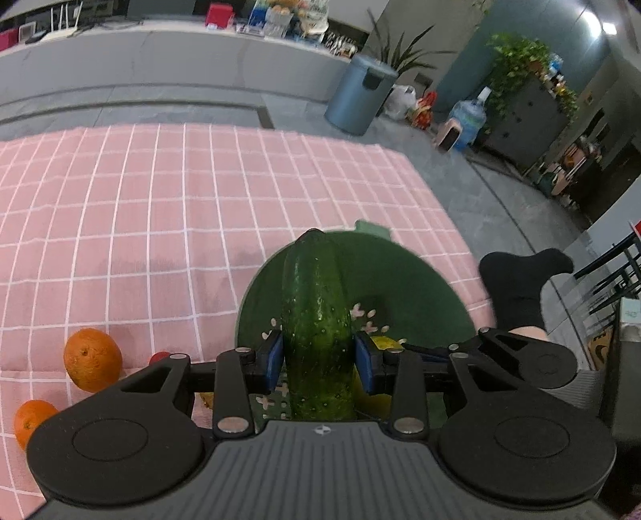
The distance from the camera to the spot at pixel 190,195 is 303 mm.
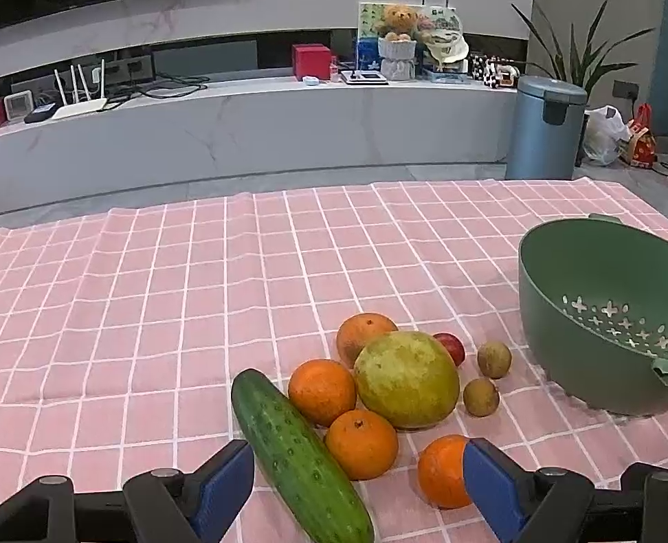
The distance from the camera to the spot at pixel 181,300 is 460 mm.
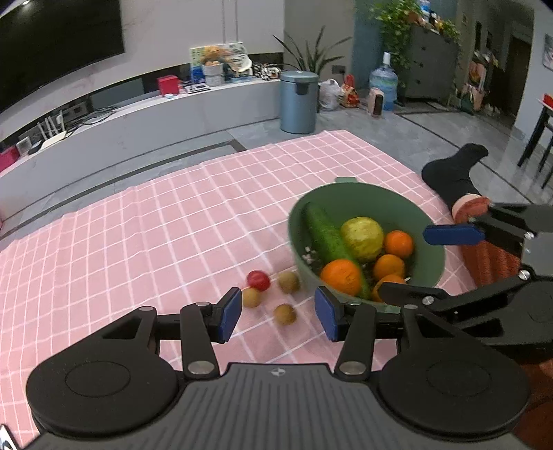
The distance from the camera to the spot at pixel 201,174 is 517 mm.
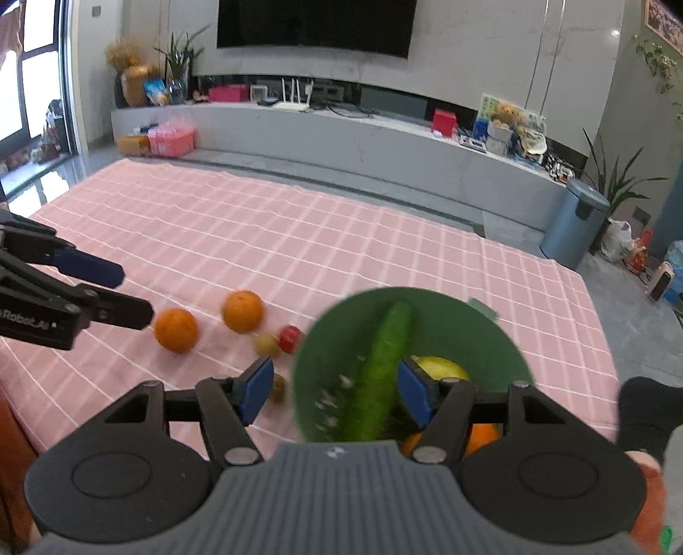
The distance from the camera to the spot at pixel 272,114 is 1615 mm.
